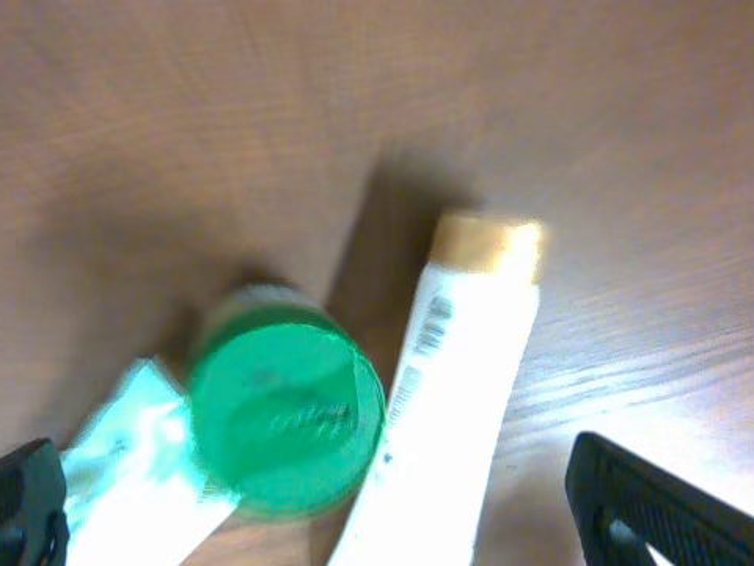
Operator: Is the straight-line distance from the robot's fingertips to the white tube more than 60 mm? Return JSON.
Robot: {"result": true}
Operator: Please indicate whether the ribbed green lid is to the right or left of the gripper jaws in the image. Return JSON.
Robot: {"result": "left"}
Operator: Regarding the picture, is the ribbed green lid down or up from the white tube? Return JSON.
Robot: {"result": "up"}
